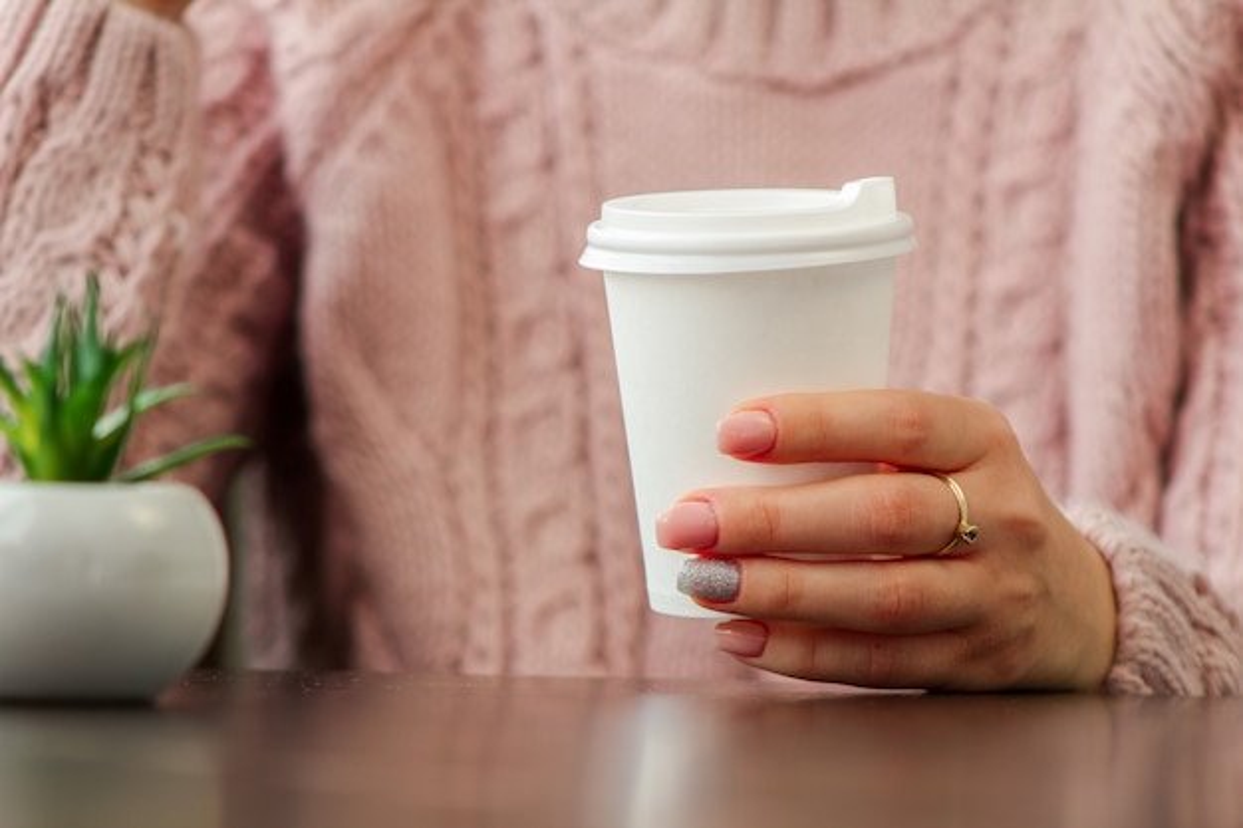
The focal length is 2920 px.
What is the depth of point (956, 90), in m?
1.126
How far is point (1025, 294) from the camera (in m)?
1.118
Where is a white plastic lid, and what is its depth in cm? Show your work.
Position in the image: (747, 229)
Endpoints: (588, 237), (910, 221)
Apparent size = √((910 − 588)² + (237 − 221)²) = 322 px
True size ≈ 8.0 cm
Depth = focal length × true size / apparent size = 2920 × 8.0 / 322 = 72.5 cm
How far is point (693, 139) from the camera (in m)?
1.115
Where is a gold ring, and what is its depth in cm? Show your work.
Position in the image: (964, 517)
Endpoints: (952, 477), (962, 543)
Apparent size = √((962 − 952)² + (543 − 477)²) = 67 px
True size ≈ 1.8 cm
Depth = focal length × true size / apparent size = 2920 × 1.8 / 67 = 78.4 cm
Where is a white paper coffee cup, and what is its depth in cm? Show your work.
Position in the image: (735, 326)
Endpoints: (648, 596), (862, 179)
Apparent size = √((862 − 648)² + (596 − 179)²) = 469 px
True size ≈ 11.7 cm
Depth = focal length × true size / apparent size = 2920 × 11.7 / 469 = 72.8 cm
